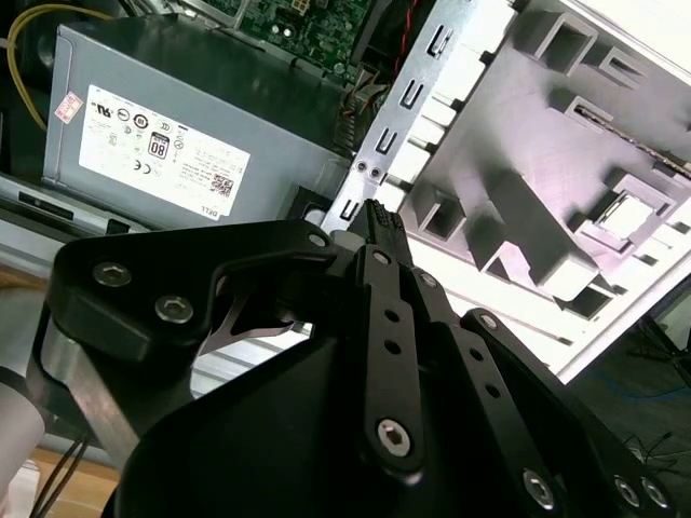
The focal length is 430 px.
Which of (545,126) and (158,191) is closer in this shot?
(158,191)

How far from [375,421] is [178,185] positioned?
0.612 feet

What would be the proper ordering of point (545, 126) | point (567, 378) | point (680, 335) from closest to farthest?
point (545, 126) < point (567, 378) < point (680, 335)

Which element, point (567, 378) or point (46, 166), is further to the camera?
point (567, 378)

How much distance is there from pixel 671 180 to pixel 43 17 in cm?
51.4

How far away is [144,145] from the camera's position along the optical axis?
206 millimetres

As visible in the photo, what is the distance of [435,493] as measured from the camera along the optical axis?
66 mm

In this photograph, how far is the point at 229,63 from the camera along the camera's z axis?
0.828 ft

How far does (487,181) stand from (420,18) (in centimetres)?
22.5

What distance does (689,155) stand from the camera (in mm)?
351

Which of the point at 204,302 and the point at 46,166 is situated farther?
the point at 46,166

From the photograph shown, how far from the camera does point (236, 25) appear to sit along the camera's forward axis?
0.920ft

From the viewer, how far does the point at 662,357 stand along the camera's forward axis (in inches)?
63.73

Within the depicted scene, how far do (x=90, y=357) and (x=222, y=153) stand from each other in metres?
0.15

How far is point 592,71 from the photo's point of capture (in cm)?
31.9

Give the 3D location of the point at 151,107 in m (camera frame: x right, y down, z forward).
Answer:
(-0.089, -0.069, 0.196)

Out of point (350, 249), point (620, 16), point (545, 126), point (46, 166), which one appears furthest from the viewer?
point (545, 126)

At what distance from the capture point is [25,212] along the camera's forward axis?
21.6cm

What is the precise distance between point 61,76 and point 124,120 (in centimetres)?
3.1

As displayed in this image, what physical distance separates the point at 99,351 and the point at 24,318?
45.9cm

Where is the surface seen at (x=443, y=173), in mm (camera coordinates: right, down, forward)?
(85, -72, 369)

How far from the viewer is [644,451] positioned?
1.94m

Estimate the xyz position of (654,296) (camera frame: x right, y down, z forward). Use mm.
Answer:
(321, 41, 437)
